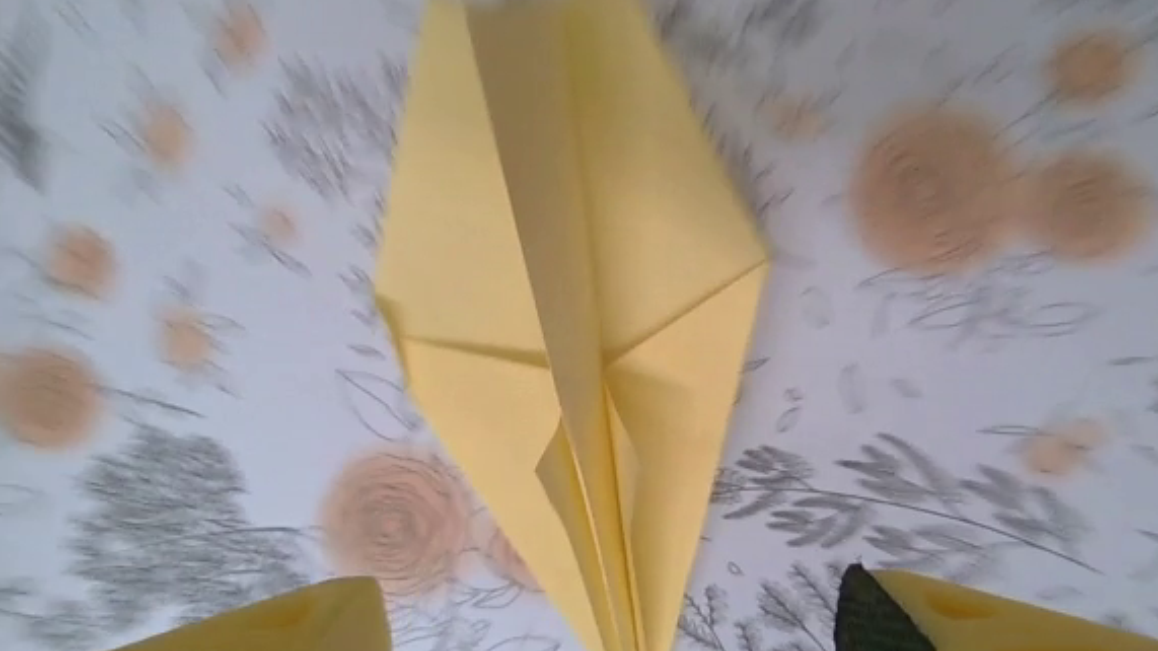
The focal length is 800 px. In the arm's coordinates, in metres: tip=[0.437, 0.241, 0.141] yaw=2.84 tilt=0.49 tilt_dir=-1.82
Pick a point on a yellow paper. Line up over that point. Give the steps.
Yellow paper: at (572, 268)
Going straight down, the gripper lands at: (626, 470)
Gap right in the picture: about -0.012 m
Gap up in the picture: about 0.050 m
Picture right, in the arm's axes = (cos(yaw), sin(yaw)) = (cos(2.84), sin(2.84)) = (-0.955, 0.297)
Picture up, in the arm's axes = (-sin(yaw), cos(yaw)) = (-0.297, -0.955)
Move = gap right * picture right + gap up * picture up = -0.012 * (-0.955, 0.297) + 0.050 * (-0.297, -0.955) = (-0.003, -0.051) m
Target = tip + move = (0.437, 0.241) + (-0.003, -0.051) = (0.434, 0.190) m
Distance to move = sqrt((-0.003)^2 + (-0.051)^2) = 0.051 m
Lined up before moving (within 0.02 m)? 0.051 >= 0.02, so no
